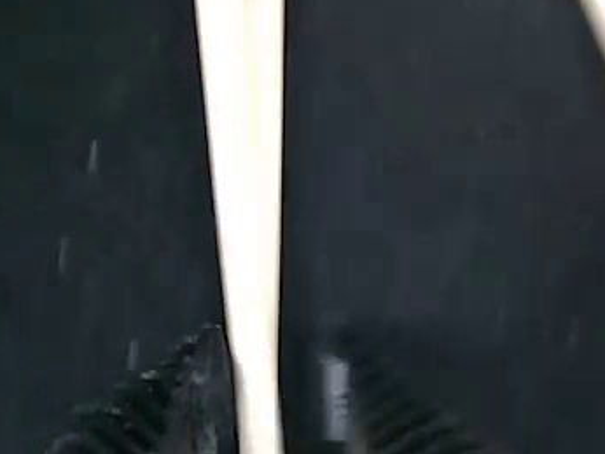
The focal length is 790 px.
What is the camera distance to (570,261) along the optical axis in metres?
0.128

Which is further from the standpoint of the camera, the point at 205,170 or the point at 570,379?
the point at 570,379

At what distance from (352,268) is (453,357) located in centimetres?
2.4

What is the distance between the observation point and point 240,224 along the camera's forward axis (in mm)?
119

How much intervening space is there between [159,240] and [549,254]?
6.1cm

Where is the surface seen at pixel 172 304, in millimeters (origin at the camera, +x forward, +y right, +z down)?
(123, -20, 12)

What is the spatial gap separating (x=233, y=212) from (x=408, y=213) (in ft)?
0.088

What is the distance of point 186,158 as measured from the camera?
0.378 feet

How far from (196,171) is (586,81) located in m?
0.058

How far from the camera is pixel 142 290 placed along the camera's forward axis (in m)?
0.122

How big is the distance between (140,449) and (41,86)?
5.1 cm

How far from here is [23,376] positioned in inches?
4.93

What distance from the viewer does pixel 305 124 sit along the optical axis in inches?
4.54

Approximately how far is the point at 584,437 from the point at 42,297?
9.6cm

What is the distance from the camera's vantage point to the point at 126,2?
10.7 centimetres

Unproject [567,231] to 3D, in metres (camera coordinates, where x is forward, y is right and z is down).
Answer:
(0.126, 0.042, 0.001)

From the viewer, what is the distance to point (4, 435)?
0.422 feet

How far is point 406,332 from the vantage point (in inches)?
5.10

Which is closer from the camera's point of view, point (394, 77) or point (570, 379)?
point (394, 77)

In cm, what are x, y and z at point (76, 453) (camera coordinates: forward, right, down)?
(9.9, -2.8, 2.8)
